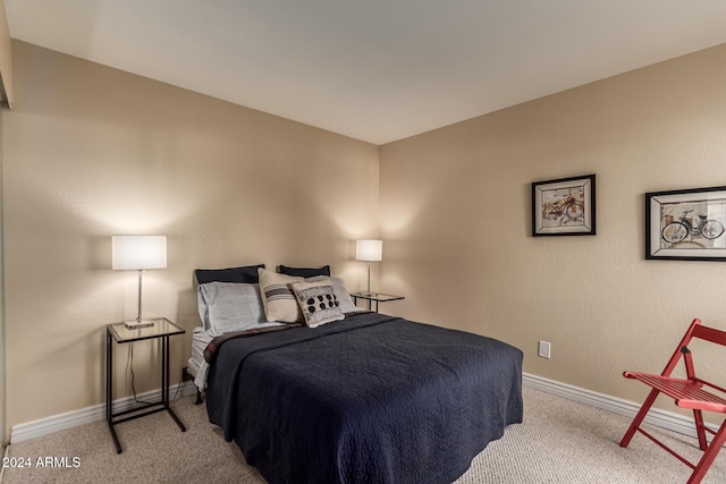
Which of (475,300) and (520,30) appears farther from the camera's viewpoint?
(475,300)

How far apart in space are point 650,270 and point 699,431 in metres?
1.00

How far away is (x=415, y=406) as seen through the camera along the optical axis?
62.6 inches

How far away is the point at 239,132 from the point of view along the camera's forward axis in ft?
10.4

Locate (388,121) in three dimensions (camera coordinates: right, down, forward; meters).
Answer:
(0.26, -1.23, 3.61)

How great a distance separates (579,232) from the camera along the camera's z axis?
109 inches

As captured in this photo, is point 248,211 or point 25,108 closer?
point 25,108

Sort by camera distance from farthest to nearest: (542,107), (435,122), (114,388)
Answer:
(435,122) > (542,107) > (114,388)

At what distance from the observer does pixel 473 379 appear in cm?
192

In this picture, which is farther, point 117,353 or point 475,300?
point 475,300

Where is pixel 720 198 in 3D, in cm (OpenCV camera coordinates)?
(224, -27, 220)

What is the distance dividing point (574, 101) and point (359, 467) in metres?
3.00

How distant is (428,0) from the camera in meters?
1.83

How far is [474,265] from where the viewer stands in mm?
3449

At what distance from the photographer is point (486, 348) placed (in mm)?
2156

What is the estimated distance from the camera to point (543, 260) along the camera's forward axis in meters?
2.99

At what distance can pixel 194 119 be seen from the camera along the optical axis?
2.91 m

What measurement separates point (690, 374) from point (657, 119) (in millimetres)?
1678

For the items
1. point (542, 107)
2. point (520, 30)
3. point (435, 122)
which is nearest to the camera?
point (520, 30)

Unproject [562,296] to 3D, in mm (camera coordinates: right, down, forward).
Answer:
(1626, 445, 2877)

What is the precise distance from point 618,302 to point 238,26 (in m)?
3.16

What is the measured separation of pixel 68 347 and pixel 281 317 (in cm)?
140

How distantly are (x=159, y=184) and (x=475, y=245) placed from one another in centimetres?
281
